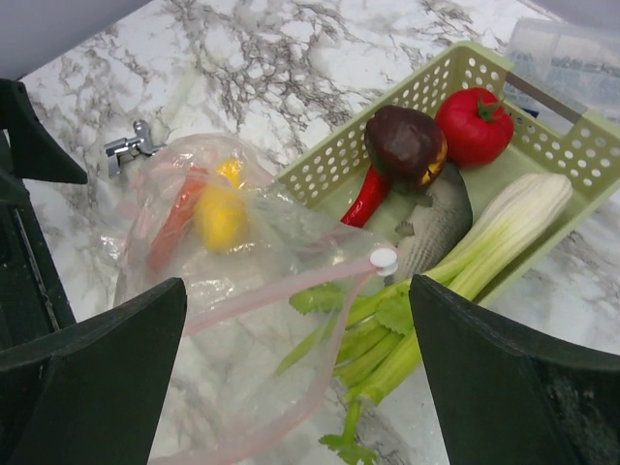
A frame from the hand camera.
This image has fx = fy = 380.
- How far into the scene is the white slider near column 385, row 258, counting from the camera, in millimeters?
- Its depth is about 223 mm.
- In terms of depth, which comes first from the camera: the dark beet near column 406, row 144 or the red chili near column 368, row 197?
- Pretty sure it's the dark beet.
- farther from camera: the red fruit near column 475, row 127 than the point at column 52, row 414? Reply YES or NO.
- YES.
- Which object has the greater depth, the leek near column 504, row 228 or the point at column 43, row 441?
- It would be the leek near column 504, row 228.
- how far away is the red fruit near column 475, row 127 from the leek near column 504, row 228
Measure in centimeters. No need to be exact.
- Around 11 cm.
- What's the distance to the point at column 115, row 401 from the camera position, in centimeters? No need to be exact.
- It's roughly 9 cm from the lens.
